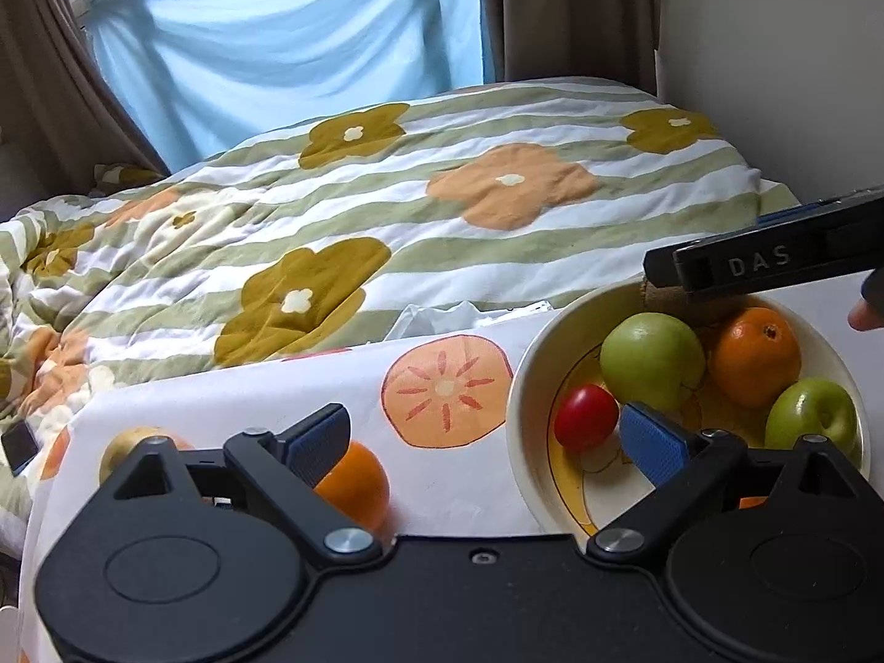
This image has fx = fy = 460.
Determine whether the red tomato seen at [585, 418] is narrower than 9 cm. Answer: Yes
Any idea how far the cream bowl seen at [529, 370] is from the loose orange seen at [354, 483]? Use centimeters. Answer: 10.4 cm
